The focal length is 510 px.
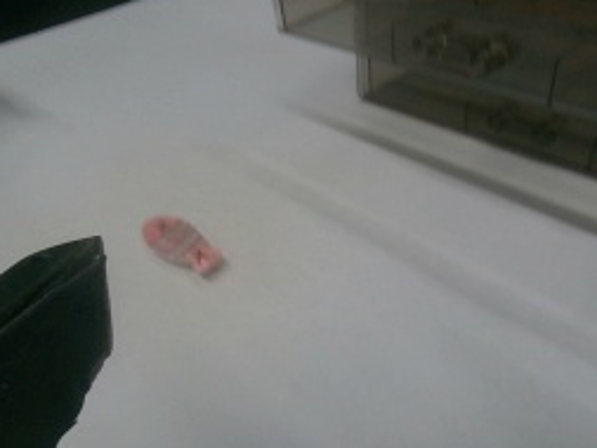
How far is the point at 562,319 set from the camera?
195mm

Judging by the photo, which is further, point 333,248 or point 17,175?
point 17,175

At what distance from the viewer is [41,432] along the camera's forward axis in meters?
0.069

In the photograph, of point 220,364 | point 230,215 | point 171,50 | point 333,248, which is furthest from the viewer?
point 171,50

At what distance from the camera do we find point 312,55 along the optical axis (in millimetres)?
425

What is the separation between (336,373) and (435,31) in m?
0.138

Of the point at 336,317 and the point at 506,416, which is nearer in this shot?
the point at 506,416

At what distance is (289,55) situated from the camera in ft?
1.411

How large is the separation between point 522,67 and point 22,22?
570mm

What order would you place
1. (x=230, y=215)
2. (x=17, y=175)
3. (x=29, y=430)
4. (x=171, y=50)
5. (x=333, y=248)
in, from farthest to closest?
(x=171, y=50) → (x=17, y=175) → (x=230, y=215) → (x=333, y=248) → (x=29, y=430)

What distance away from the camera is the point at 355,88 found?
0.368 meters

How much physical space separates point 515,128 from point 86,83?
337mm

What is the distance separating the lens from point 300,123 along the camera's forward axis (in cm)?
33.8

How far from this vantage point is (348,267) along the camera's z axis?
0.230 meters

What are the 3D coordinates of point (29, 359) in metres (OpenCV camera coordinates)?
(-0.035, 0.018, 0.067)

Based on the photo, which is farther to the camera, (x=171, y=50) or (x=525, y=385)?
(x=171, y=50)

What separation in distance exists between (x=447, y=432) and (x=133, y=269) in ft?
0.514

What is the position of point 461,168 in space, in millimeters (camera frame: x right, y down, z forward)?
(89, -30, 279)

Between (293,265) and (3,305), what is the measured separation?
0.567 ft

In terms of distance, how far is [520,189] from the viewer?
0.848 ft

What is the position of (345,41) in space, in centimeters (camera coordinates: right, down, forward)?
(2.2, -8.7, 24.4)

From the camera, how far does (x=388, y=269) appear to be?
22.6cm

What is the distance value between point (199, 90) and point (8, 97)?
166 millimetres
